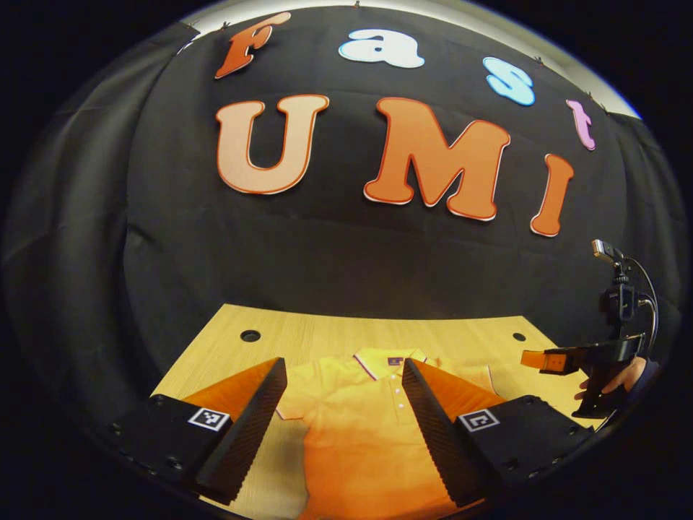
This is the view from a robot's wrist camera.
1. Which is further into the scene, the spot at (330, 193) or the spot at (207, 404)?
The spot at (330, 193).
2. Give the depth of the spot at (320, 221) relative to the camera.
61.5 centimeters.
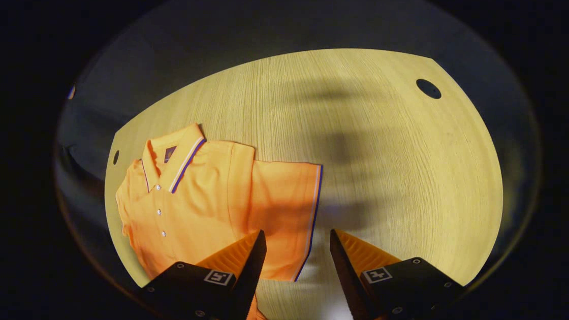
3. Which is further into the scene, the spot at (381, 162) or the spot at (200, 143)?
The spot at (200, 143).
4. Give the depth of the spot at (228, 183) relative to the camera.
18.9 centimeters.
